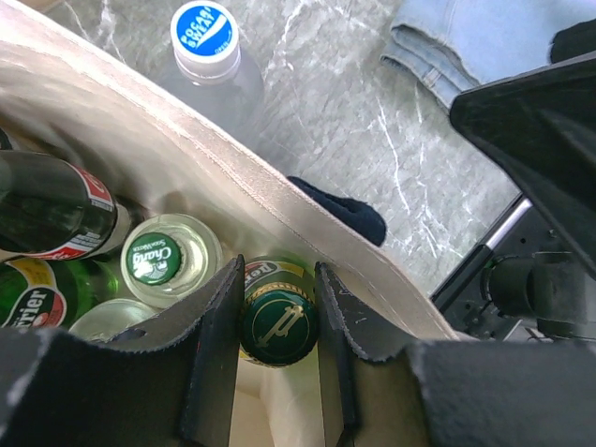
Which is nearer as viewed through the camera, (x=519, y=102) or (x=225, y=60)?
(x=519, y=102)

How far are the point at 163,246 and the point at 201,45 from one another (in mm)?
97

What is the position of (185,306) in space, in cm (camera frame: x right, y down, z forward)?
(-2.9, 2.1, 9.4)

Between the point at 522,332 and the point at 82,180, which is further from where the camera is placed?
the point at 522,332

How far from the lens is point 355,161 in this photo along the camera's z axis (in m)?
0.390

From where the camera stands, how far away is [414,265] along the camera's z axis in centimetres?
38.9

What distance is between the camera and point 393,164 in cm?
39.7

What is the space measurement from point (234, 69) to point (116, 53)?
0.251 metres

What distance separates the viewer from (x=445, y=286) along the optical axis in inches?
15.33

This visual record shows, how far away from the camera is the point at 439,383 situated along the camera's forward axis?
31 millimetres

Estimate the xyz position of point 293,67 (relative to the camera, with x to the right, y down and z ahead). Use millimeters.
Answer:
(-4, -166, 389)

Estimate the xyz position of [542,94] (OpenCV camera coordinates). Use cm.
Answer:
(7.1, -3.7, 10.5)

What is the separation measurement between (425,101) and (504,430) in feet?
1.421

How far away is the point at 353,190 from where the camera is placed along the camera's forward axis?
38.5 centimetres

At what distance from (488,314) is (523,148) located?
0.319 meters

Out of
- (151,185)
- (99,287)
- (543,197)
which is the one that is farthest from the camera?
(99,287)

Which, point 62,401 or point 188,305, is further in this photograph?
point 188,305

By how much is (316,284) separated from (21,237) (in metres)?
0.147

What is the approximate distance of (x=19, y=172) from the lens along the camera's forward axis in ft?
0.519

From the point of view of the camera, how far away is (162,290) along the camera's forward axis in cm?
20.0

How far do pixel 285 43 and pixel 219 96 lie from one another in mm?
240

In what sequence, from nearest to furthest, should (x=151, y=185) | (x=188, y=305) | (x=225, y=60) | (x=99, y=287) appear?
(x=188, y=305)
(x=225, y=60)
(x=151, y=185)
(x=99, y=287)

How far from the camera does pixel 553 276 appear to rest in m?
0.284
